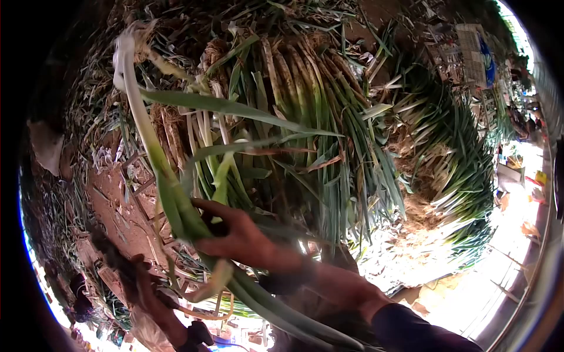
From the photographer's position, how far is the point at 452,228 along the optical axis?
102.3 centimetres

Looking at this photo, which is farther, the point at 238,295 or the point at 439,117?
the point at 439,117

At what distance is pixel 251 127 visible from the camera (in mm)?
612

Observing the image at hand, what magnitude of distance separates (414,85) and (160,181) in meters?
1.592

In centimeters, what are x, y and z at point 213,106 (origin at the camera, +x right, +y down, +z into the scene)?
(-18.7, -16.8, 36.3)

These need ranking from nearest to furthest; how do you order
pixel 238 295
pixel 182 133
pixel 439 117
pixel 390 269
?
pixel 238 295, pixel 182 133, pixel 439 117, pixel 390 269

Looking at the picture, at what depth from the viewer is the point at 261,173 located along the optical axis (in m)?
0.623

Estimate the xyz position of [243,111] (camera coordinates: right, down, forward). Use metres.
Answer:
(-0.126, -0.166, 0.409)

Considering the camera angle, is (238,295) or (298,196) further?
(298,196)

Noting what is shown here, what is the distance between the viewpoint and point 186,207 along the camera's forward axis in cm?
21.7

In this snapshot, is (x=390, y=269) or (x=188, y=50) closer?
(x=188, y=50)

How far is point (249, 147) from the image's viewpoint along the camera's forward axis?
0.466m

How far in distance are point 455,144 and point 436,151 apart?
0.231m

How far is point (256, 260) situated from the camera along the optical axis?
0.735ft

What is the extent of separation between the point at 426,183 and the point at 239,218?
1.297m

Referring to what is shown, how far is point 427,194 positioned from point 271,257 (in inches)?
49.02

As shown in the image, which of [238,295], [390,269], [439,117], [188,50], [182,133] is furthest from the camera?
[390,269]

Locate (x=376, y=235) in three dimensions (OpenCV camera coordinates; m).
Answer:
(0.661, 0.456, 1.302)

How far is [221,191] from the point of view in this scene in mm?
379

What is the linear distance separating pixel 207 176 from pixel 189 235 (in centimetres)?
46.6

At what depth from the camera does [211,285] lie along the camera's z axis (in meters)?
0.177

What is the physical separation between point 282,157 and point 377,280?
1.615 meters

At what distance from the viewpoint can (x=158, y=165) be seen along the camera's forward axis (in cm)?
19.8
